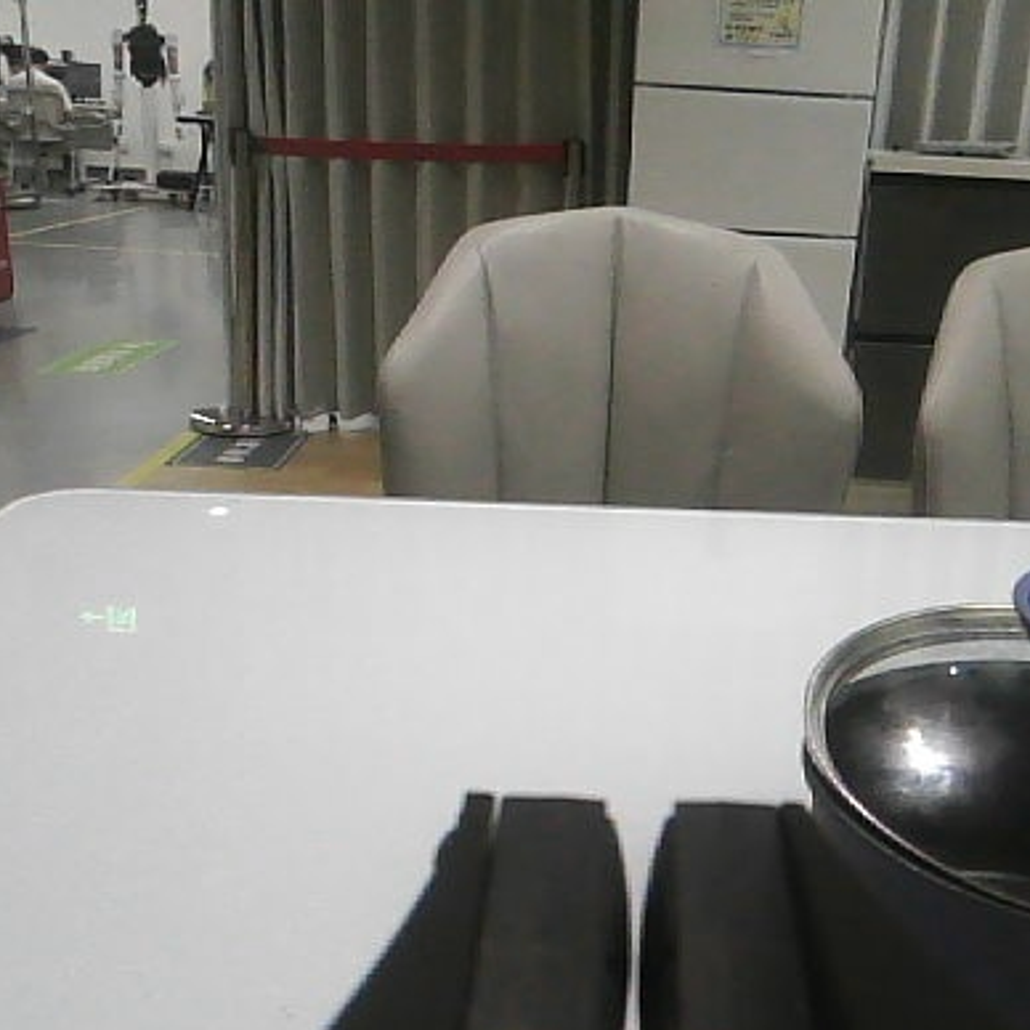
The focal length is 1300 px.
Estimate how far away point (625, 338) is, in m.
1.361
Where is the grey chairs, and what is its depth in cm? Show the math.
Pixel: (617, 367)
Edges: (387, 348), (846, 365)
Size in pixels = √((846 - 387)² + (365 - 348)²) = 459 px
Real size ≈ 44.7 cm
Distance from the camera = focal length × real size / size in pixels = 1300 × 44.7 / 459 = 126.6 cm
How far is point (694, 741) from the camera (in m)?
0.581
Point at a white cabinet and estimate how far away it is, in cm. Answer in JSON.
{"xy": [757, 115], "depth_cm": 298.1}
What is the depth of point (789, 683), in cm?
64.5
